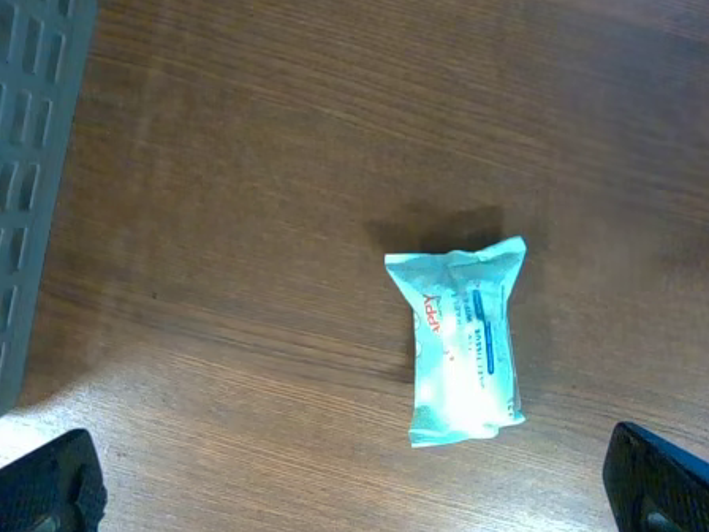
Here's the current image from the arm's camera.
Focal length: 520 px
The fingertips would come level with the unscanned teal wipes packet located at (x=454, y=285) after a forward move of 20 centimetres.
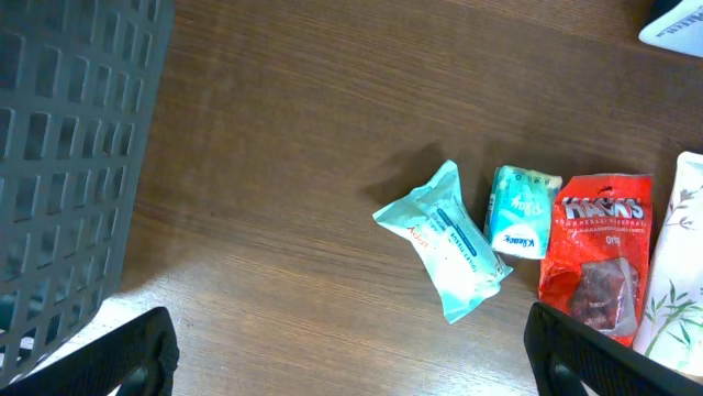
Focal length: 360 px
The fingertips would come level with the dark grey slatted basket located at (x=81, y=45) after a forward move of 16 centimetres.
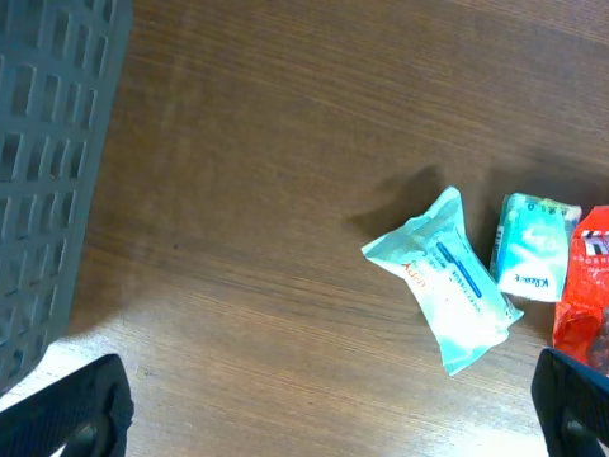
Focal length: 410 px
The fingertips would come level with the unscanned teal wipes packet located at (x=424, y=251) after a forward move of 19 centimetres.
